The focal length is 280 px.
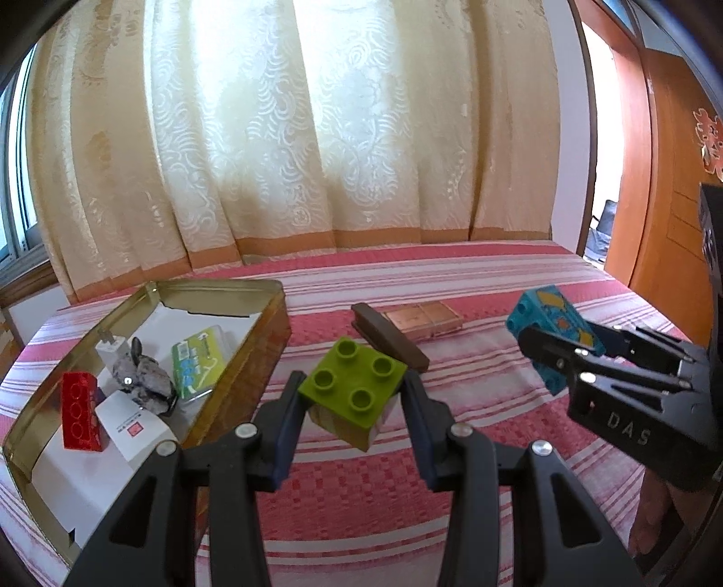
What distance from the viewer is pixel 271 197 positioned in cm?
37.5

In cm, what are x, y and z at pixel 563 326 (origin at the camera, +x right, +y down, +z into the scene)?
(12.6, 1.0, 13.0)

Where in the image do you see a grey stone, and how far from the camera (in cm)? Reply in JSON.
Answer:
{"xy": [144, 384], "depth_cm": 14.0}

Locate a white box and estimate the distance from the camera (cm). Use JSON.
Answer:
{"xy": [131, 429], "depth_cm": 12.5}

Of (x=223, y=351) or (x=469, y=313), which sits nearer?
(x=223, y=351)

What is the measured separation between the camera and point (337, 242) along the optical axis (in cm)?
45.1

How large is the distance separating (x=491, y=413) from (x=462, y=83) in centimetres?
46.7

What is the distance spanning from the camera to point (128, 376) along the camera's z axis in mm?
136

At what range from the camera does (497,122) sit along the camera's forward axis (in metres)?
0.344

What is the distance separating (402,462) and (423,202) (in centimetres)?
41.3

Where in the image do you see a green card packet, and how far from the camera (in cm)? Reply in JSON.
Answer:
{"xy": [199, 366], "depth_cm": 18.0}

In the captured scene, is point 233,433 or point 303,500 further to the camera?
point 303,500

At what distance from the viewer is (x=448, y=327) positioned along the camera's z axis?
250mm

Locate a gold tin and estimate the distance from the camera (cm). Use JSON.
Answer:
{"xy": [267, 312], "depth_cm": 21.0}

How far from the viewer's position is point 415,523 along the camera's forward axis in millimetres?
115

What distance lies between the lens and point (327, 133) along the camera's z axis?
35.2cm

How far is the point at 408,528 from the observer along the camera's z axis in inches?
4.42

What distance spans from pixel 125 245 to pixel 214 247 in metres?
0.175

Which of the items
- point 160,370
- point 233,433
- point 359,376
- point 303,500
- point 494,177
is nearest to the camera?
point 233,433

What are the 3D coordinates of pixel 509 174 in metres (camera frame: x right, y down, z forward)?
(0.296, -0.256, 0.419)

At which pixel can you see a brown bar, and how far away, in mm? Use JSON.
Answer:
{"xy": [393, 339], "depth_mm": 220}

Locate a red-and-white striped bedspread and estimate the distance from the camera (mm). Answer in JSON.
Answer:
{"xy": [452, 289], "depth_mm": 334}

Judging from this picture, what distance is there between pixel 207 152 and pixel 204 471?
42.6 cm
